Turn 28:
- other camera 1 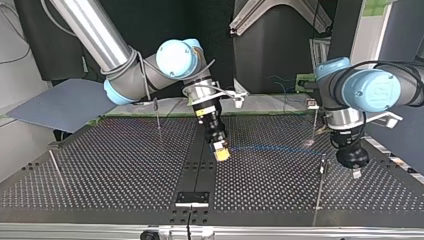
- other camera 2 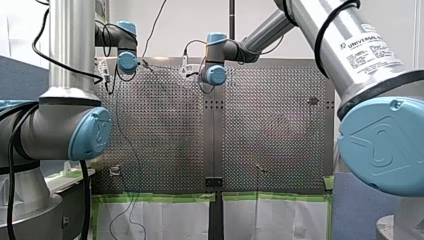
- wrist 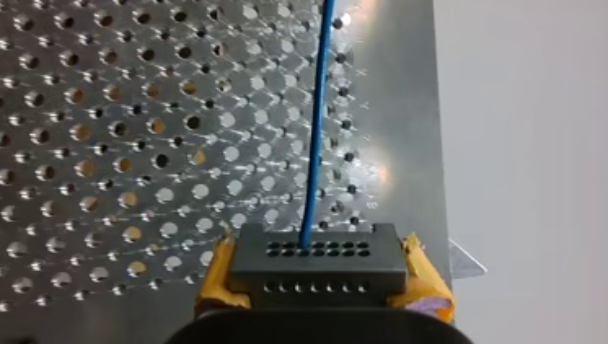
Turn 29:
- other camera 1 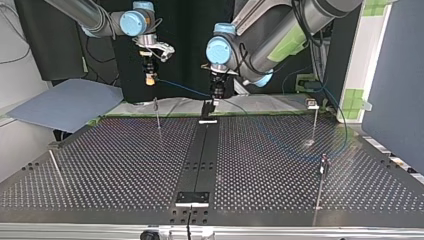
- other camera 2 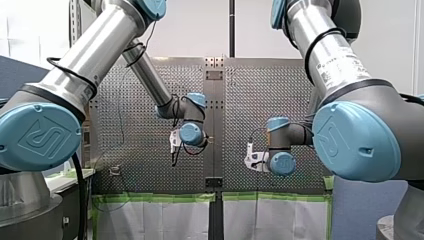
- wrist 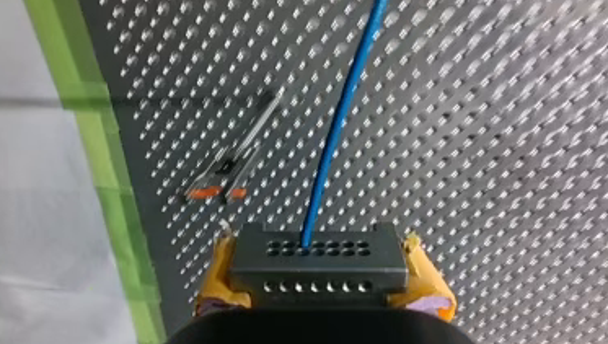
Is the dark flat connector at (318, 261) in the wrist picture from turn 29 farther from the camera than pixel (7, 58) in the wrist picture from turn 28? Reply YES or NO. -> NO
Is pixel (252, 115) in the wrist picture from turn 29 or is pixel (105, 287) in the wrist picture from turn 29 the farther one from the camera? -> pixel (105, 287) in the wrist picture from turn 29
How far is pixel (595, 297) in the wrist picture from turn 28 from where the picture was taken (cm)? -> 37.1
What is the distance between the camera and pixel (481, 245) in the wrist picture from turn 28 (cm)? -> 34.2
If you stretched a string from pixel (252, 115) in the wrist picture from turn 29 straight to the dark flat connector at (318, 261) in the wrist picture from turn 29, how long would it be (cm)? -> 32.2
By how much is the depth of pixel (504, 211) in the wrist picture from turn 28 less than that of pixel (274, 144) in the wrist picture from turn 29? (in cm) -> 9.2
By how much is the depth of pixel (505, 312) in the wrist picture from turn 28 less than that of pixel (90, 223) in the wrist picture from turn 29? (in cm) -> 16.9
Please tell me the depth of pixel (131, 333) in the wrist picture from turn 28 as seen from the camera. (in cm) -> 28.2
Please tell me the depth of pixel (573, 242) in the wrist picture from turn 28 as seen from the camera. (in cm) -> 35.8
